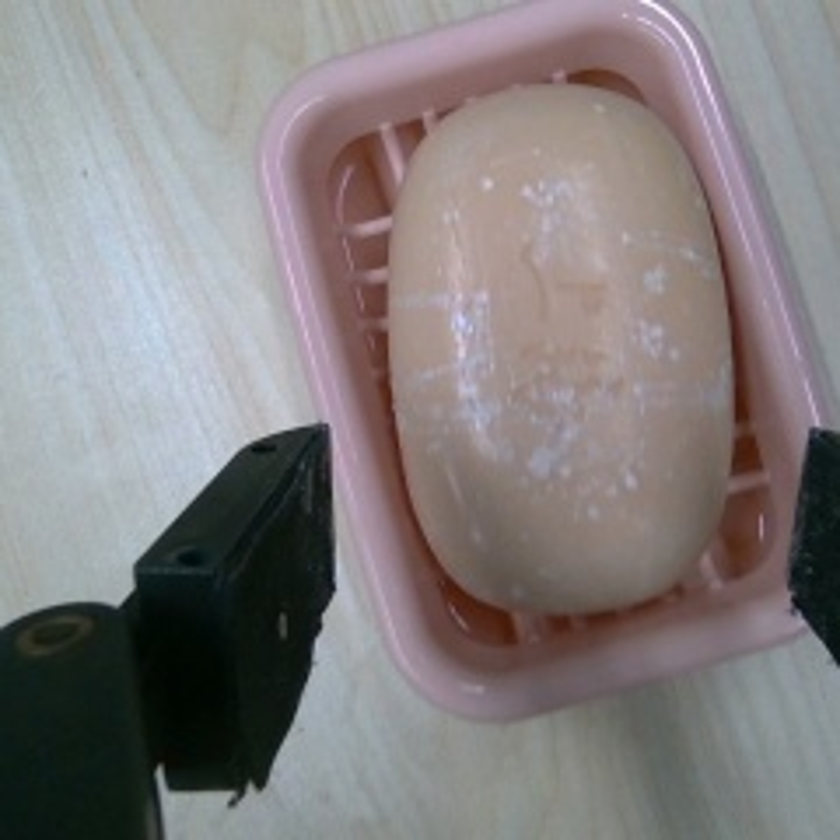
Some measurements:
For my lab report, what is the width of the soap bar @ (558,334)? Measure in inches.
2.2

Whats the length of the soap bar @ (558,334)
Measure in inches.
3.5

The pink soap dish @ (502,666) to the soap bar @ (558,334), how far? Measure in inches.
2.3

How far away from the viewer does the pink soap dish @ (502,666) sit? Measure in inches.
5.2

